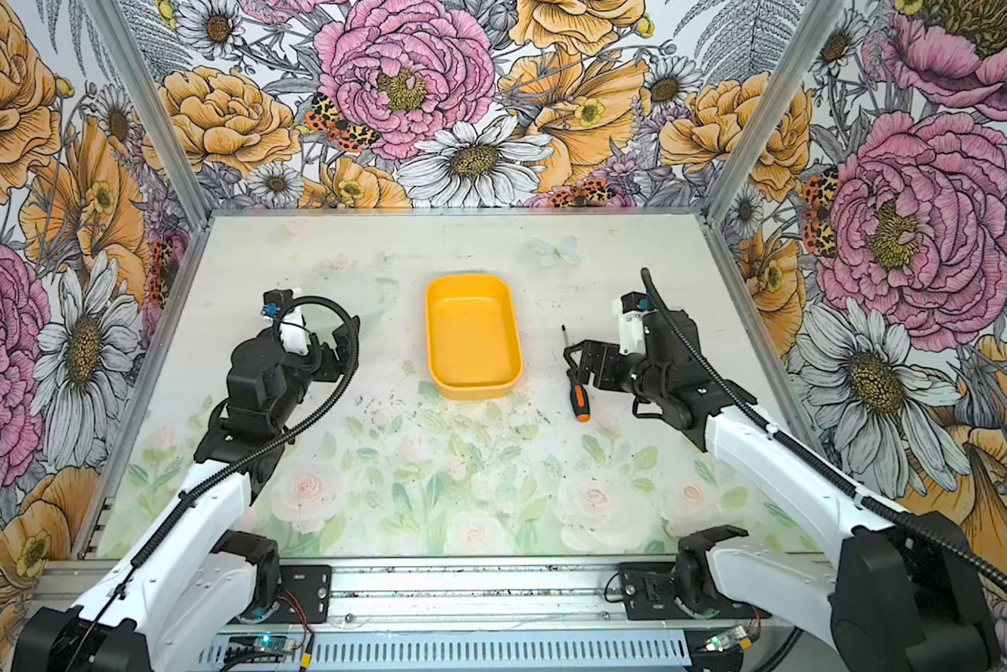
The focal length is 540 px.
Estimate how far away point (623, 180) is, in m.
1.224
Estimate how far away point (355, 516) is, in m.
0.827
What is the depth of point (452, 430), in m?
0.902
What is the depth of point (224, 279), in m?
1.115
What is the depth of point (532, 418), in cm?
92.5
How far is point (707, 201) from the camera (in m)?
1.264
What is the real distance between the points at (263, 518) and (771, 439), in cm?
69.4
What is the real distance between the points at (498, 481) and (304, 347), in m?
0.394
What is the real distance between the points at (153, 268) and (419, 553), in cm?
74.4
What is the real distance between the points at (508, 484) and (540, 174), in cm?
66.1
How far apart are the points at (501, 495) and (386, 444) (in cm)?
20.2
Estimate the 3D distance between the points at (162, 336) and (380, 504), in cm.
57.6
